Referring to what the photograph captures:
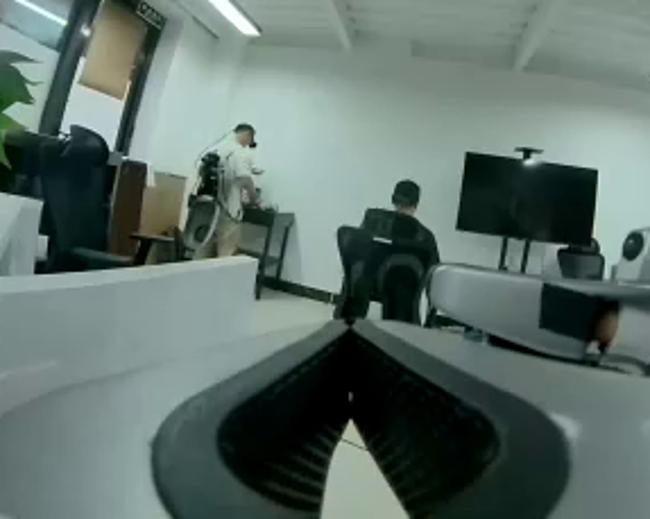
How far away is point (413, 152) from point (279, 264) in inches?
70.12

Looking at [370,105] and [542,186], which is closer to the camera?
[542,186]

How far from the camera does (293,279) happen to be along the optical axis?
11.962 ft

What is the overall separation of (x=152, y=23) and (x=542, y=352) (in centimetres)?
392.8

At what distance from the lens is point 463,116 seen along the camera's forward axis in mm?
2991

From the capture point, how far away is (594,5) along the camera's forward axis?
5.545ft

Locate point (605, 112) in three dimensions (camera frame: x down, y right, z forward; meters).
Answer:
(-1.352, 2.908, 2.620)

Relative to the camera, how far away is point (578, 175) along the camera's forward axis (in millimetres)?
2503

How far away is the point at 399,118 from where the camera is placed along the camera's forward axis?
3139 millimetres

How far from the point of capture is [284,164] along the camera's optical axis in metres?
3.484

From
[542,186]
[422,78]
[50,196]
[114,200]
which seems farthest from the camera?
[422,78]

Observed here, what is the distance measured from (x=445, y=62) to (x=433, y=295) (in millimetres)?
3615

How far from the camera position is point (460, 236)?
3172 mm

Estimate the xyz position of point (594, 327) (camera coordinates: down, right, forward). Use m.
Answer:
(0.034, 0.106, 0.118)

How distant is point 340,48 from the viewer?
124.49 inches

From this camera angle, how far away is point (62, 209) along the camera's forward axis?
128.1 cm

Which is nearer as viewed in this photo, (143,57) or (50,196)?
(50,196)

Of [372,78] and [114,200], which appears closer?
[114,200]

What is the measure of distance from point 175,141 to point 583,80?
14.366ft

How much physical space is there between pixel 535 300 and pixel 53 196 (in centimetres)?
166.3

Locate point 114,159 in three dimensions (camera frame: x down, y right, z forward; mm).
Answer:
(-499, -1199, 1733)

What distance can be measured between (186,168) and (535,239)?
140.95 inches

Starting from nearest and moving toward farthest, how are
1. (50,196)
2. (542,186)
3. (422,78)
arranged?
(50,196)
(542,186)
(422,78)
